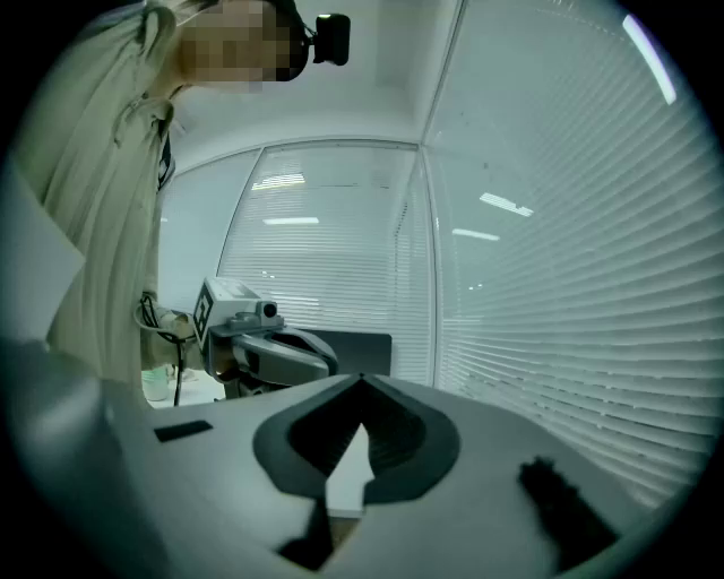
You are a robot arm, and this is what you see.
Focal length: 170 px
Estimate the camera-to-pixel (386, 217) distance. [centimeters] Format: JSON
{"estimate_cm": 93}

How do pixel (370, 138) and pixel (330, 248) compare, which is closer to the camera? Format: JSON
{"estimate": "pixel (330, 248)"}

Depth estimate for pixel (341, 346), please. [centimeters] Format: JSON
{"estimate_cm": 76}

